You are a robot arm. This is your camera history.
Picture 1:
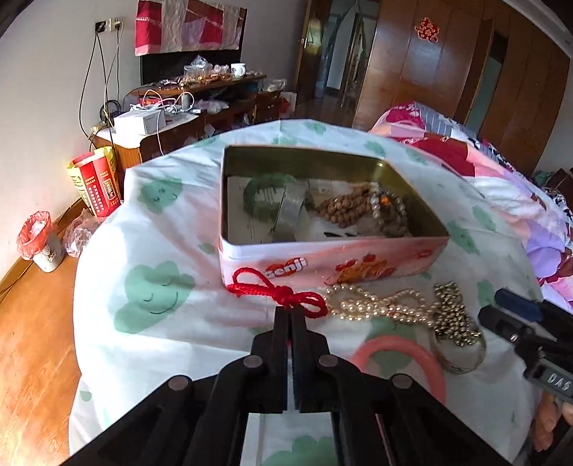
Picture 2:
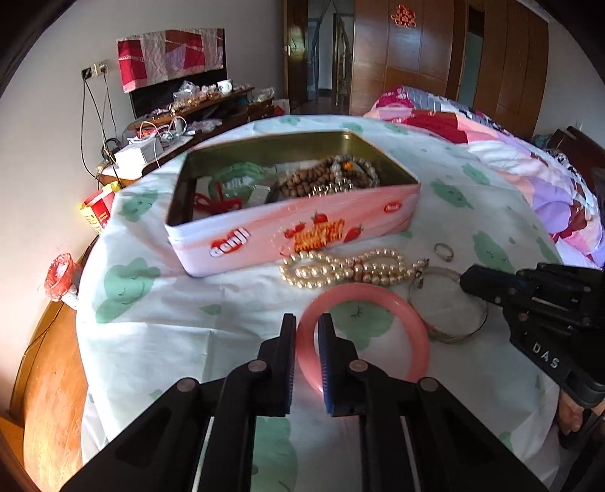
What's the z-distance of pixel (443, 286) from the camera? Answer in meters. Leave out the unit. 0.153
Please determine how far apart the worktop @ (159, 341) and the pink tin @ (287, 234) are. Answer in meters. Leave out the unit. 0.108
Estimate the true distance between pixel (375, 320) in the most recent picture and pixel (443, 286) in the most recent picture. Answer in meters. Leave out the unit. 0.065
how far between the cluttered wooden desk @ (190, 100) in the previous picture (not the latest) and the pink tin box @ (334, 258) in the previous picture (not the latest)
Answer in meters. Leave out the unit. 1.178
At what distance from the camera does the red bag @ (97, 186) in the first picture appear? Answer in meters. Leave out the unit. 0.858
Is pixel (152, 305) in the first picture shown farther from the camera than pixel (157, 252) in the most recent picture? no
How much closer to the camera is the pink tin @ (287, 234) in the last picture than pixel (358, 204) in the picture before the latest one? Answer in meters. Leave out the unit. 0.073
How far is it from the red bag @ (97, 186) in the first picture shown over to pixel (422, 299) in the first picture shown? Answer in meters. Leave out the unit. 1.255
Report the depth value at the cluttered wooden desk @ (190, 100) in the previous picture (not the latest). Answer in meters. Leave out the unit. 0.981
